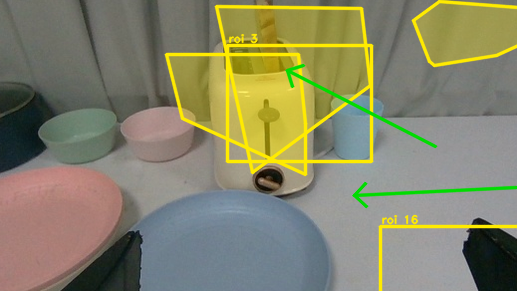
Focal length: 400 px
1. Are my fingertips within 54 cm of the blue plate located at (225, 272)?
Yep.
